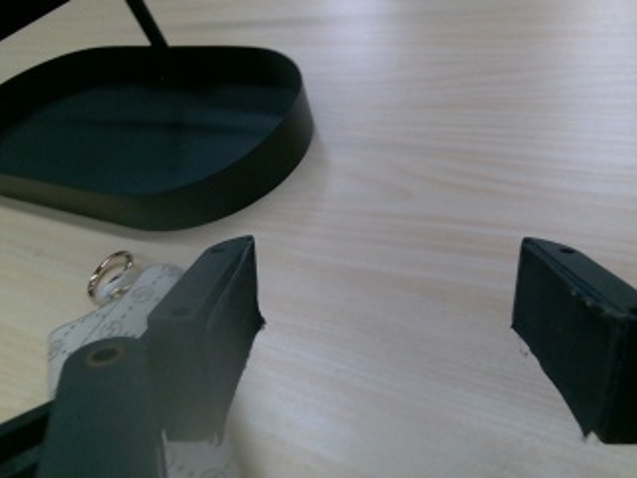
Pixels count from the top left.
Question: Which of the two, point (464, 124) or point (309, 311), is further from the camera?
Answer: Point (464, 124).

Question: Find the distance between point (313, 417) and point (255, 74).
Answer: ~255 millimeters.

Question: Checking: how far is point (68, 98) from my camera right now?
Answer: ~405 millimeters.

